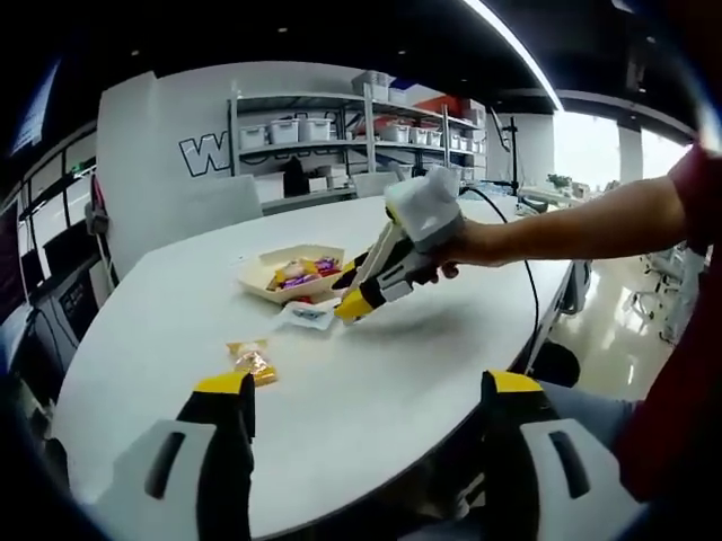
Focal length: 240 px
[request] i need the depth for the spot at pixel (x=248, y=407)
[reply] About 81 millimeters
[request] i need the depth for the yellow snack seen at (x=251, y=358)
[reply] About 228 millimeters
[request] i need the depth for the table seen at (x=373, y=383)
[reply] About 217 millimeters
